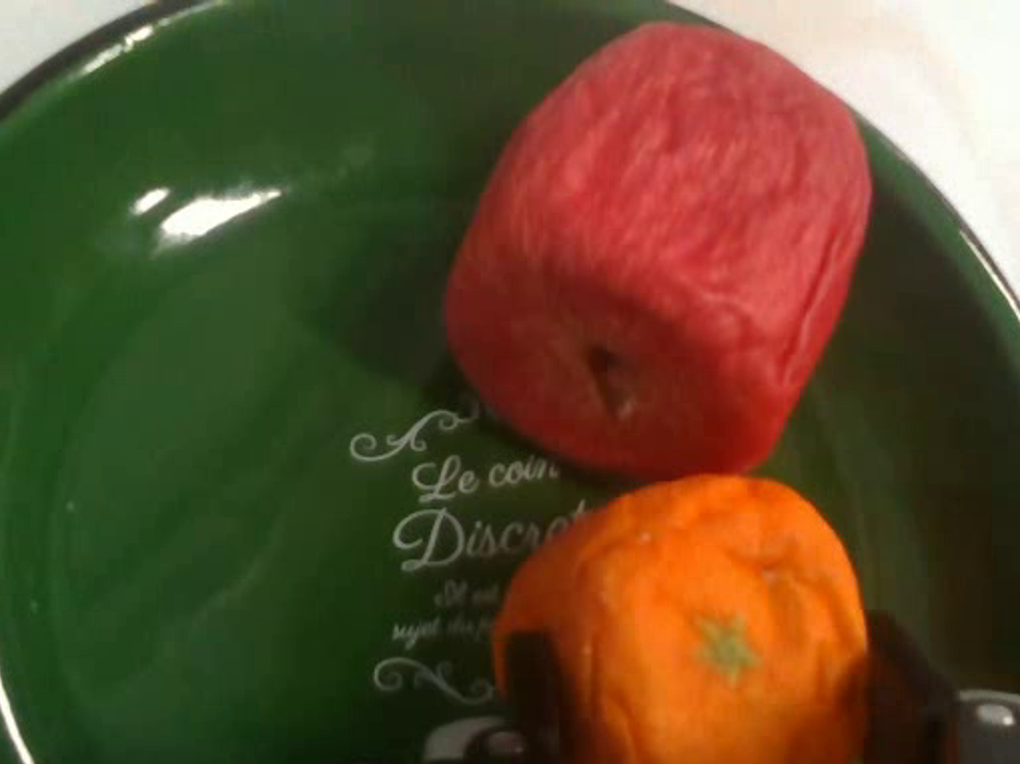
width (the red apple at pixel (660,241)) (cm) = 6.1
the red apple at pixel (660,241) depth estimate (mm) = 189
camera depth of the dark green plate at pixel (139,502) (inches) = 8.8
